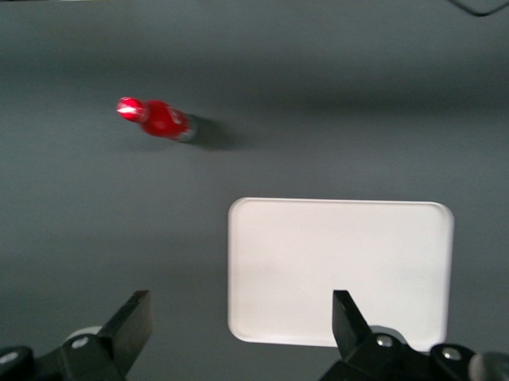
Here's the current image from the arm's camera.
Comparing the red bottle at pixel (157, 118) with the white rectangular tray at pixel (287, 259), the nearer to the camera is the red bottle.
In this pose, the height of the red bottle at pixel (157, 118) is 0.16 m.
